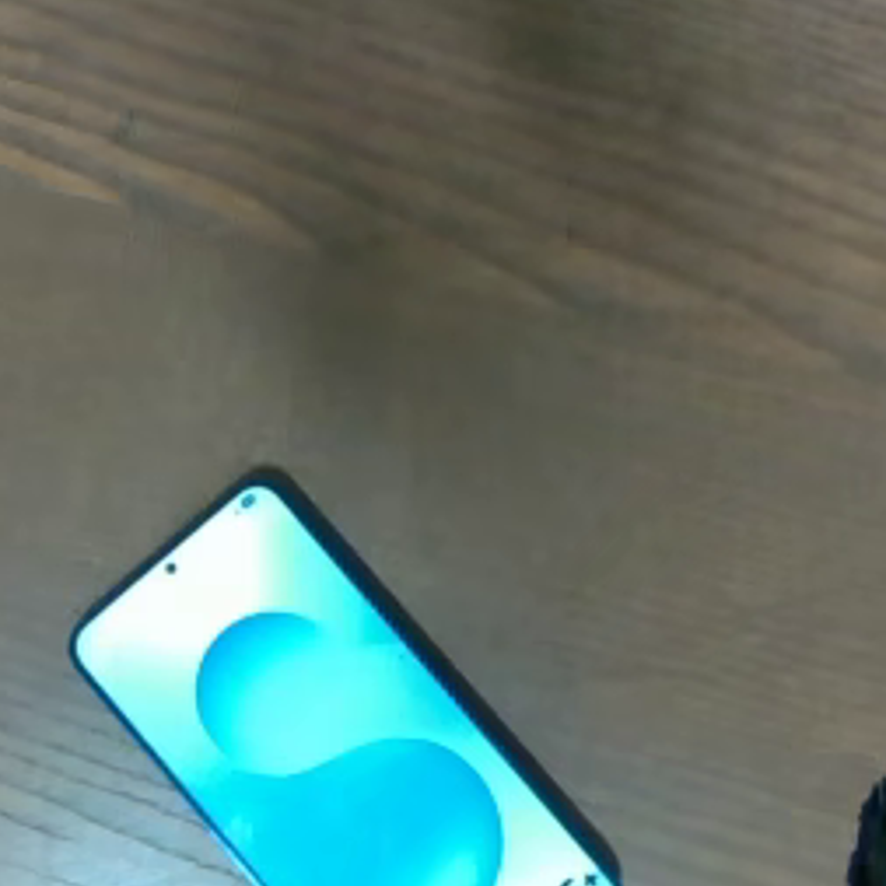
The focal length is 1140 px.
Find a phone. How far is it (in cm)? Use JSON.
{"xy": [362, 782], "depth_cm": 31.0}
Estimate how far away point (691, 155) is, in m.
0.347
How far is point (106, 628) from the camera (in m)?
0.316
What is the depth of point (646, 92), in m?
0.349
